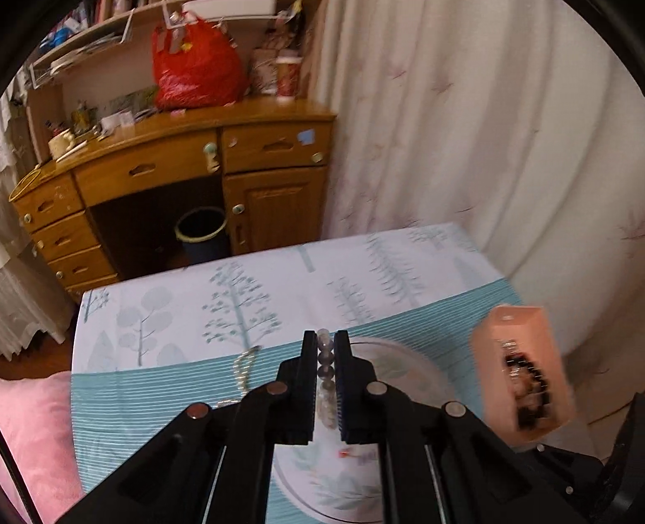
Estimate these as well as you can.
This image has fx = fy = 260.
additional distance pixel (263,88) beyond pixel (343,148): 0.132 m.
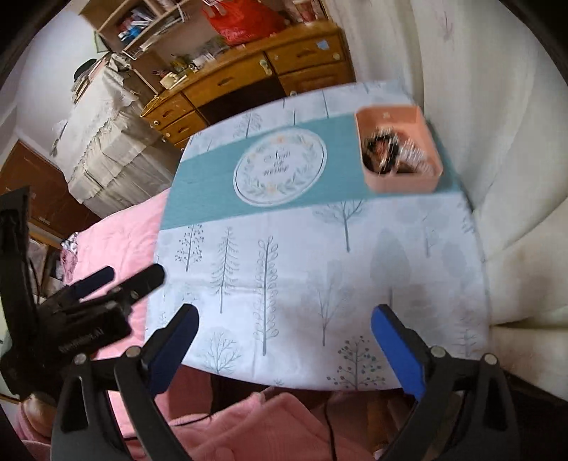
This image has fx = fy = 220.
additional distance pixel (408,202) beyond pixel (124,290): 0.188 m.
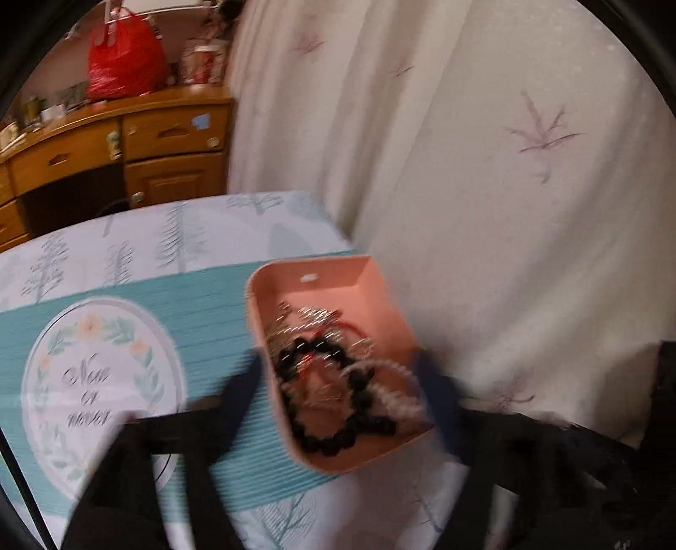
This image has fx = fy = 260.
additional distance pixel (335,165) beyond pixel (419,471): 0.168 m.
